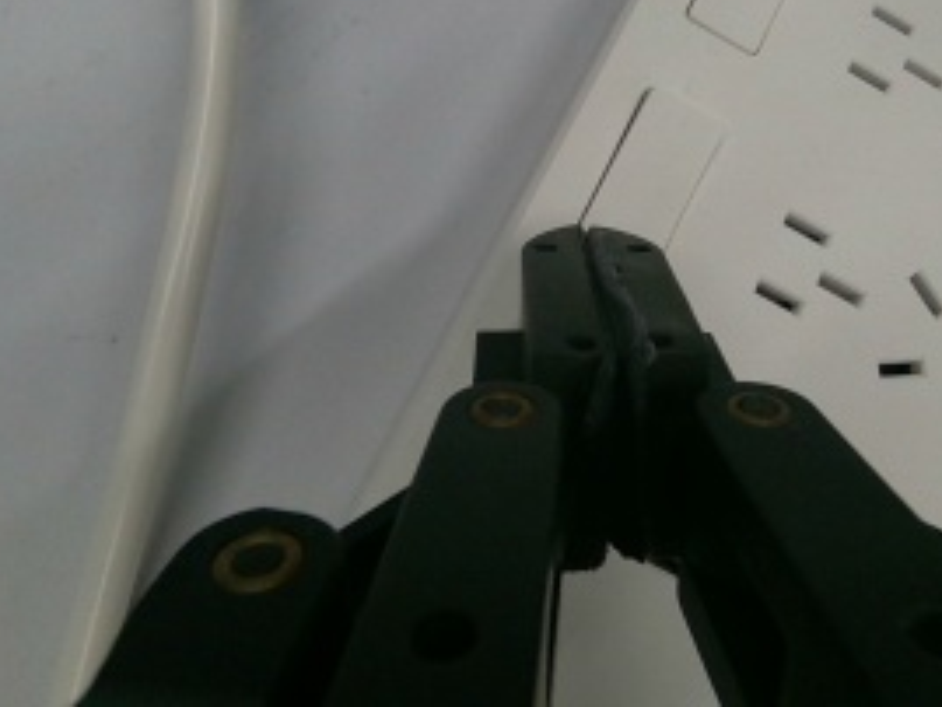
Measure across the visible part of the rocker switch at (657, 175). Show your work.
Actual size ≈ 1.3 cm
Edges: (616, 155), (691, 192)
Apparent size = sqrt((691 - 616)^2 + (192 - 155)^2) = 84 px
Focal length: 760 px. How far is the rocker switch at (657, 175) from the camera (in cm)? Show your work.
Depth = focal length * actual size / apparent size = 760 * 1.3 / 84 = 11.8 cm
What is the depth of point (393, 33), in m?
0.140
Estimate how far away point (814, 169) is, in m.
0.126
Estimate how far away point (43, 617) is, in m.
0.112
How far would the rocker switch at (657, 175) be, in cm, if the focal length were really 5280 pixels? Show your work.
Depth = focal length * actual size / apparent size = 5280 * 1.3 / 84 = 81.7 cm
